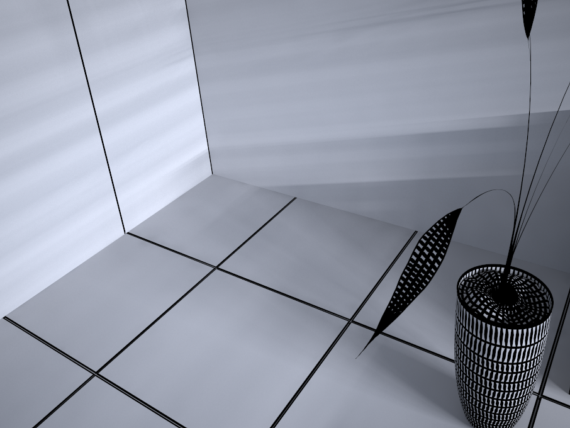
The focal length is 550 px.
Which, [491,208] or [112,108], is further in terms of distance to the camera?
[112,108]

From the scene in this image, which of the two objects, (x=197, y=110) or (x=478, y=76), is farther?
(x=197, y=110)

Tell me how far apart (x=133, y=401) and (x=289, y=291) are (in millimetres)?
655

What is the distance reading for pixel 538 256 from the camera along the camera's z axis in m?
2.10

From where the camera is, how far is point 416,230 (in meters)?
2.36

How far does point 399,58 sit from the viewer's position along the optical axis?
78.8 inches

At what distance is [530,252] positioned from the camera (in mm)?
2116

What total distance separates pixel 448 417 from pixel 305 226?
3.41 feet

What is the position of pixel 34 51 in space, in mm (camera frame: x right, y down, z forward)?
(-886, -573, 1905)

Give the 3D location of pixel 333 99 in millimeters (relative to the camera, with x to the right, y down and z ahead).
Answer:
(202, -470, 2255)

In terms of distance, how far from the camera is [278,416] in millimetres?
1668

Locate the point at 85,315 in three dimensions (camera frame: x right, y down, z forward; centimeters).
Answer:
(-73, 37, 209)

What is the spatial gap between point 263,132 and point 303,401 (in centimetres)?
128

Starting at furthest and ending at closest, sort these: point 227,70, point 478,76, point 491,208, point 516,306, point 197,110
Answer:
point 197,110 → point 227,70 → point 491,208 → point 478,76 → point 516,306

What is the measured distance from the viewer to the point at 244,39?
235 cm

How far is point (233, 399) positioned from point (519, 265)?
1168 millimetres

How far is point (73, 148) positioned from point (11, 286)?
556mm

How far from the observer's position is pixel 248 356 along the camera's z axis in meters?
1.86

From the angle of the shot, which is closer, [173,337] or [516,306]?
[516,306]

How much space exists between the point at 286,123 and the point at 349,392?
1203 millimetres

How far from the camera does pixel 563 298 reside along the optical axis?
6.46 feet

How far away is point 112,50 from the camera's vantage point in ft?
7.15

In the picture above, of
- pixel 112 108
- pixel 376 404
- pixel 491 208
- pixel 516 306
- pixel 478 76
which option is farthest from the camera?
pixel 112 108
